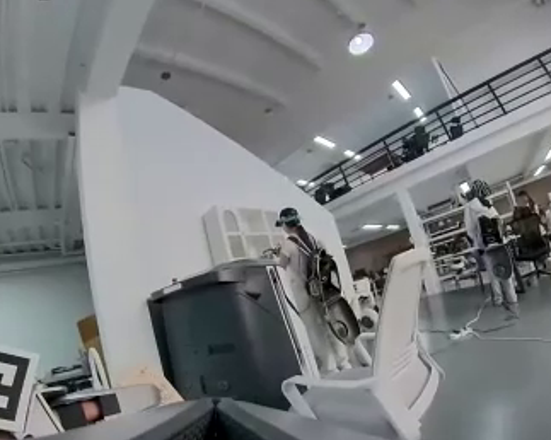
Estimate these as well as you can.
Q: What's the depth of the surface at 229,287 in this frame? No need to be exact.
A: Depth: 39 inches.
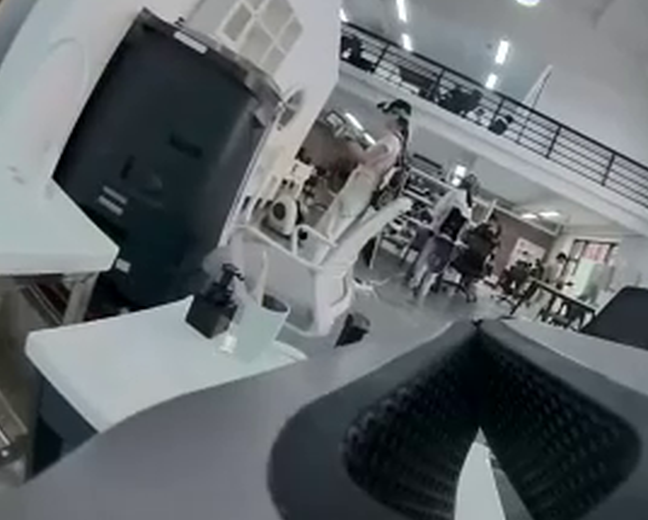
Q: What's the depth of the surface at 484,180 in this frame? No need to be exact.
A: Depth: 235 inches.
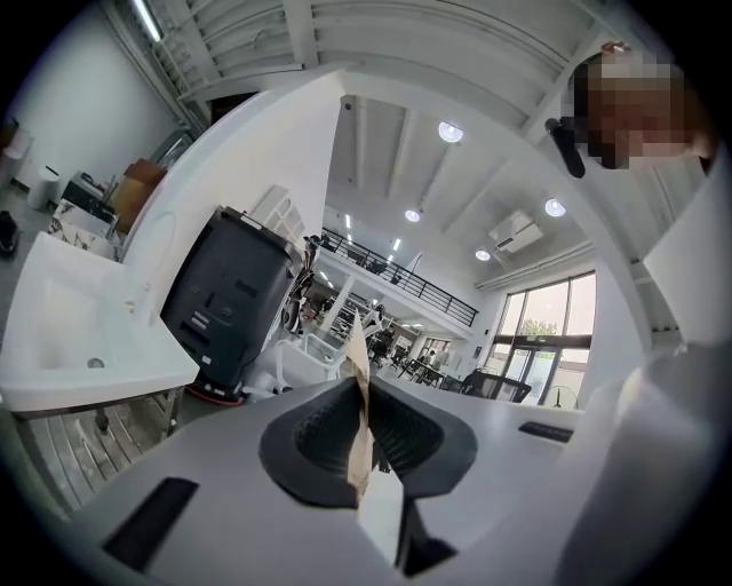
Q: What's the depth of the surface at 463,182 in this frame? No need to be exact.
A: Depth: 163 inches.
